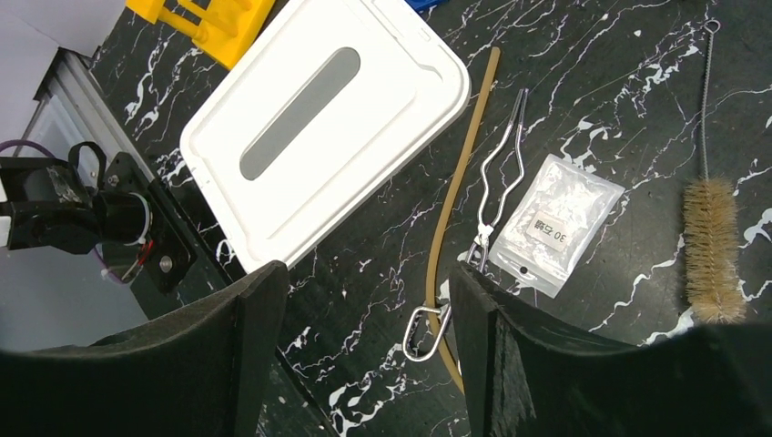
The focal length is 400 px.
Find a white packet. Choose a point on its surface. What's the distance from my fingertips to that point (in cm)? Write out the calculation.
Where the fingertips would meet: at (365, 269), depth ≈ 14.9 cm
White packet: at (569, 199), depth ≈ 29.7 cm
Forward = object depth - fingertip depth = 29.7 - 14.9 = 14.8 cm
Right of the fingertips ≈ 14.6 cm
Down from the fingertips ≈ -3.5 cm
Distance = √(forward² + right² + down²) = √(14.8² + 14.6² + (-3.5)²) = 21.1 cm
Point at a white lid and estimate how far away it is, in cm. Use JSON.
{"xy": [288, 161], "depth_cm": 39.1}
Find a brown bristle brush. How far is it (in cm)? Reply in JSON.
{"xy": [716, 300], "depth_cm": 24.1}
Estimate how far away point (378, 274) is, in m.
0.361
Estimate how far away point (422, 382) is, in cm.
33.9
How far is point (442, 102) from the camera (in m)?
0.331
